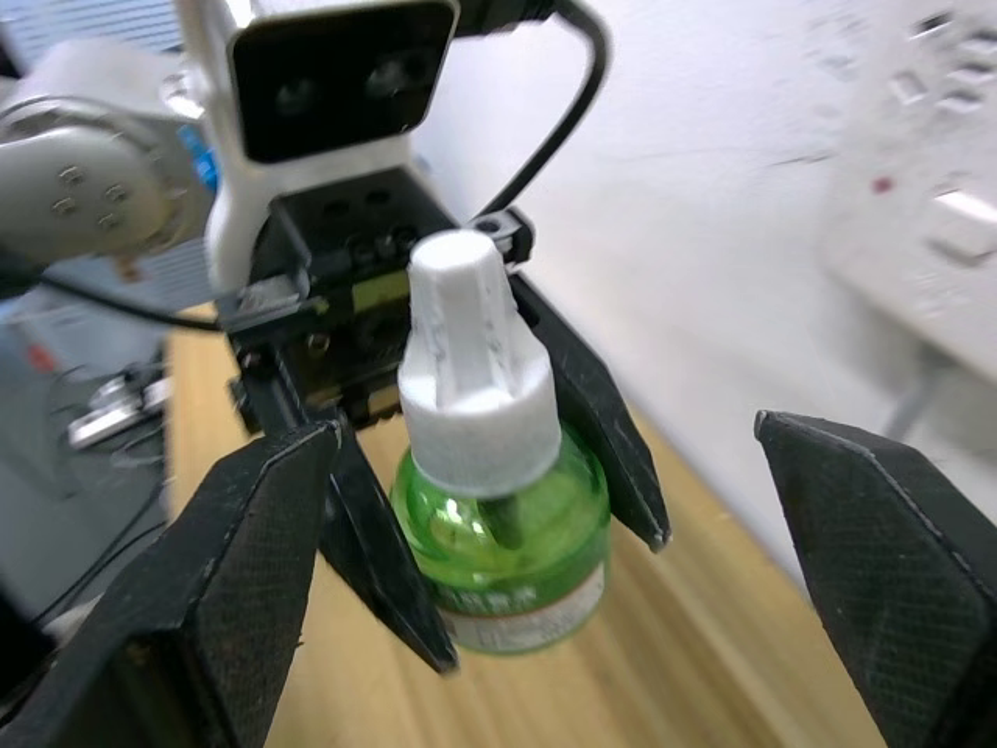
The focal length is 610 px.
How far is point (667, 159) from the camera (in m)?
0.312
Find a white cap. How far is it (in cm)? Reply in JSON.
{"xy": [475, 377], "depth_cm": 9.6}
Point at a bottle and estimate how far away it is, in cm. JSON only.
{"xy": [500, 497], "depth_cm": 10.5}
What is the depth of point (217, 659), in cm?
6.0
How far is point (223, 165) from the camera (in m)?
0.140
